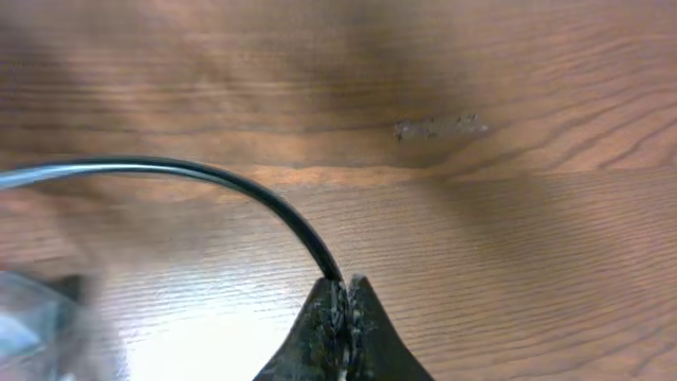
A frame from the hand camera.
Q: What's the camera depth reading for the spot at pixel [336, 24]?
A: 275 mm
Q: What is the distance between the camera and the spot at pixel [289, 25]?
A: 269 mm
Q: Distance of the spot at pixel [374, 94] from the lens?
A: 276 mm
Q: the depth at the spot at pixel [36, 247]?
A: 232 mm
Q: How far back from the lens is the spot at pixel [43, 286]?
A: 231 mm
